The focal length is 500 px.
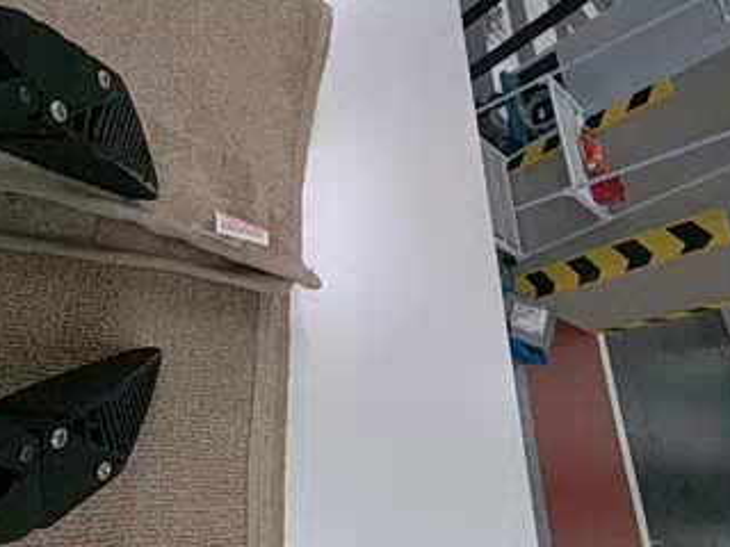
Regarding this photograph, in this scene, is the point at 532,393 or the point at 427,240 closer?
the point at 427,240

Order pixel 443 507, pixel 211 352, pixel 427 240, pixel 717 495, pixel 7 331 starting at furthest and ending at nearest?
pixel 717 495, pixel 427 240, pixel 443 507, pixel 211 352, pixel 7 331

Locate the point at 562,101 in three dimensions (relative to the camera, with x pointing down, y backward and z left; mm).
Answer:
(-678, -1982, -772)

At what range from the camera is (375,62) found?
41.1cm

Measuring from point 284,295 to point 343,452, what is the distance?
88mm

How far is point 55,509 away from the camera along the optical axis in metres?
0.133

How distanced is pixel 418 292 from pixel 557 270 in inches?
76.09

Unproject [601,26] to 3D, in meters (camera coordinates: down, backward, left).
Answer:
(-1.126, -2.293, -1.069)

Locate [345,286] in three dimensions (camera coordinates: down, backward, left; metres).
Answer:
(0.007, -0.299, 0.012)

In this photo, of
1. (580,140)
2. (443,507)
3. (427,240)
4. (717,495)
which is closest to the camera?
(443,507)

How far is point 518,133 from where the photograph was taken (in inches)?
97.73

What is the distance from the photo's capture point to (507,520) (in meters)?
0.336

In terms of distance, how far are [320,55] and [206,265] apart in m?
0.179

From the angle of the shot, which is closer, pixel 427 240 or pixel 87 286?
pixel 87 286

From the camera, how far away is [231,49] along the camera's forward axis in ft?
0.898

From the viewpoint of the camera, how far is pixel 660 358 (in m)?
3.483

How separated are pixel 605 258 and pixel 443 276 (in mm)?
1842

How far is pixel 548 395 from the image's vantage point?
217.8 cm

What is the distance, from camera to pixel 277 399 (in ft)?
0.729

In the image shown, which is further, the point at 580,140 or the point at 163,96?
the point at 580,140

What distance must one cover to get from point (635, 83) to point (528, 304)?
3.389ft

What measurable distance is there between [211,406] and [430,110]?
342mm

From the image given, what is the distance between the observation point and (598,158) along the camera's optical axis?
190.0cm
